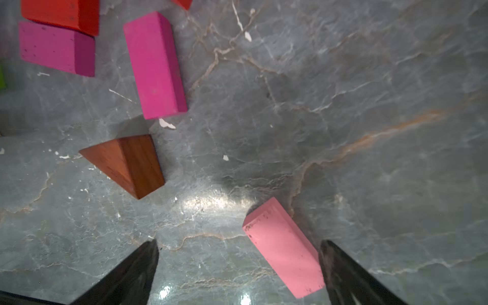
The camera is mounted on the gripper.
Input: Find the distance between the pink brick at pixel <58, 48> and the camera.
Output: 13.1 centimeters
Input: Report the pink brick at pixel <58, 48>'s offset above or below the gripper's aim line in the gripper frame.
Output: 9.6 centimeters up
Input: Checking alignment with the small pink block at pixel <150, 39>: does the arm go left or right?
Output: left
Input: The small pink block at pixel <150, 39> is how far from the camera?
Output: 11.2 centimeters
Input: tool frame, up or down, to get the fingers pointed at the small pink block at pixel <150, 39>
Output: up
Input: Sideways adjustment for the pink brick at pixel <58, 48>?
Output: 14.1 centimeters to the left
